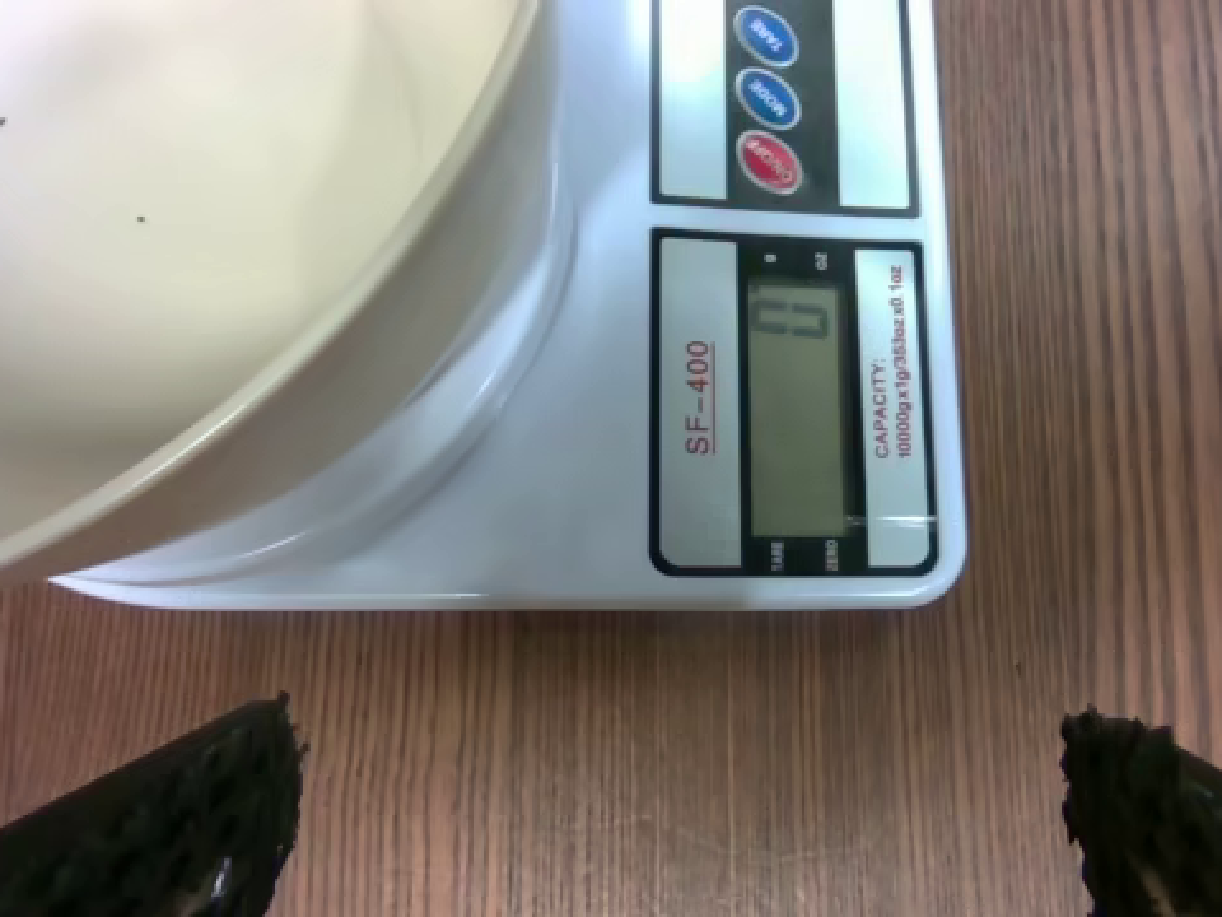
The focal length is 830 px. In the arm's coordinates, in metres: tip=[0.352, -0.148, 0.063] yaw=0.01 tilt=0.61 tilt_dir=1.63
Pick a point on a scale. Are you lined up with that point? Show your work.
Scale: pixel (675, 436)
Where the gripper would land if lowered straight down: (710, 682)
Offset right in the picture ≈ -0.007 m
Offset up in the picture ≈ 0.048 m
Picture right, in the arm's axes = (cos(yaw), sin(yaw)) = (cos(0.01), sin(0.01)) = (1.000, 0.010)
Picture up, in the arm's axes = (-sin(yaw), cos(yaw)) = (-0.010, 1.000)
Move = offset right × picture right + offset up × picture up = -0.007 × (1.000, 0.010) + 0.048 × (-0.010, 1.000) = (-0.007, 0.048) m
Target = tip + move = (0.352, -0.148) + (-0.007, 0.048) = (0.345, -0.100) m
Length of the move = √((-0.007)² + 0.048²) = 0.049 m
Lined up (within 0.02 m)? 0.049 ≥ 0.02, so no
